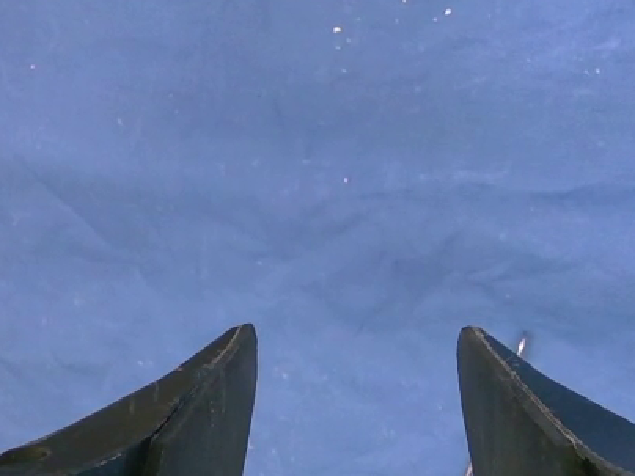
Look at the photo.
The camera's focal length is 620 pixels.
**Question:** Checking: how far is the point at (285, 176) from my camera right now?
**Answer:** 0.309m

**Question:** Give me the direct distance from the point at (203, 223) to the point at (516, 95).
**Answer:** 0.169m

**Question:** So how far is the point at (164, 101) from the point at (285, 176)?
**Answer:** 0.074m

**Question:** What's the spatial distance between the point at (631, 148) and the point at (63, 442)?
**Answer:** 0.249m

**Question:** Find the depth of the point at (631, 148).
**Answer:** 0.254m

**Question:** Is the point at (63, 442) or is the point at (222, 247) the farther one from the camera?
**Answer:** the point at (222, 247)

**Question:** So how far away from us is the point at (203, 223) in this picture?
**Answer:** 0.332m

